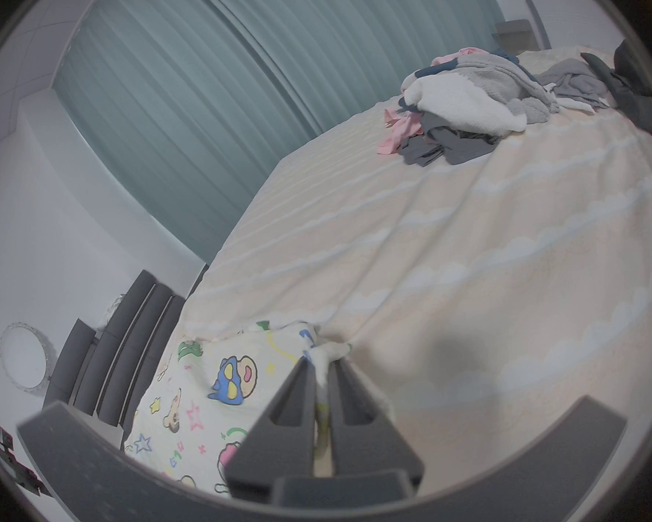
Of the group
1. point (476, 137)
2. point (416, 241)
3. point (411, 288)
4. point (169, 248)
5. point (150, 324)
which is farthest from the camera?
point (169, 248)

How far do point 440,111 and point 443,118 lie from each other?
0.036 feet

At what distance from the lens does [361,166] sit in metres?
0.330

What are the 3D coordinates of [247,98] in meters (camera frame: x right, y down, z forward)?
(-0.471, -0.996, 0.877)

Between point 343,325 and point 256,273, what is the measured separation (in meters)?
0.184

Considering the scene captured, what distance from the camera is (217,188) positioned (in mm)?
1290

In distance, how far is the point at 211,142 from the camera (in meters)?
1.043

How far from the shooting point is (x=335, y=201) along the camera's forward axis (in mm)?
288

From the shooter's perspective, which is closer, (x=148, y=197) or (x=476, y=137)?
(x=476, y=137)

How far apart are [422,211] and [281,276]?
0.178 meters

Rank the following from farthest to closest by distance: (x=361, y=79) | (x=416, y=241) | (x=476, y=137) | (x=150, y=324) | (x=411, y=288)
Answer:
(x=150, y=324) → (x=361, y=79) → (x=476, y=137) → (x=416, y=241) → (x=411, y=288)

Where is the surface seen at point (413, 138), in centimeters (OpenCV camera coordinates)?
(14.1, -19.2, 25.3)

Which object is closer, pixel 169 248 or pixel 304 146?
pixel 304 146

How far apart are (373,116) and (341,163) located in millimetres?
424

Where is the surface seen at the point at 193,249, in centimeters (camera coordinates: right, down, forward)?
(-133.0, -10.9, 165.9)

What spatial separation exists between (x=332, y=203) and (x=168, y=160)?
1.576 m

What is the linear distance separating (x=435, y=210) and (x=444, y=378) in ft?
0.471

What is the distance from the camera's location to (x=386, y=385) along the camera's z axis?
100mm

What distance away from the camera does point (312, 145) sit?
0.814m

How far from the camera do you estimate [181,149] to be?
3.358 feet

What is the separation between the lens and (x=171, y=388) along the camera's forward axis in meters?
0.136

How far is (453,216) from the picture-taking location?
14.9 cm

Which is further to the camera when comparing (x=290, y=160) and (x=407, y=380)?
(x=290, y=160)
